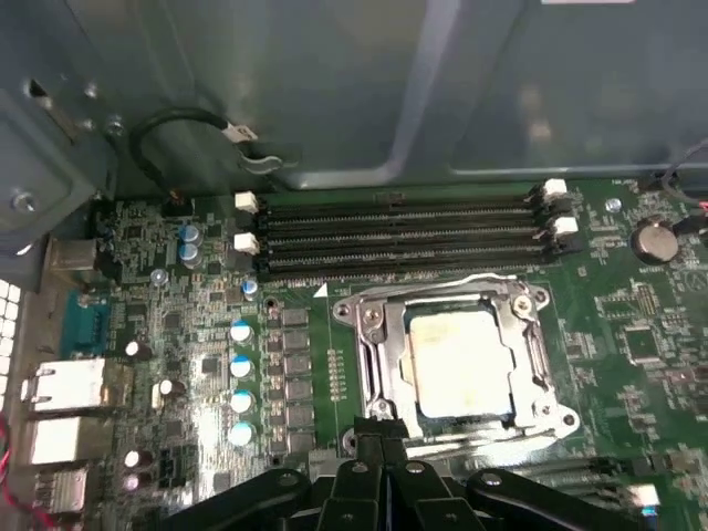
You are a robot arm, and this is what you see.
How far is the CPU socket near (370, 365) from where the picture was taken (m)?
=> 0.191 metres.
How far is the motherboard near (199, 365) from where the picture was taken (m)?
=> 0.189 metres.
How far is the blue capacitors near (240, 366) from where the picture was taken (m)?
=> 0.183 metres.
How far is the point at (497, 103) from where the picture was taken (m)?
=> 0.175 metres.
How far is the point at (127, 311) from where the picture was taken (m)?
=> 0.195 metres.
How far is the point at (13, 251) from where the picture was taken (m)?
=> 0.150 metres.
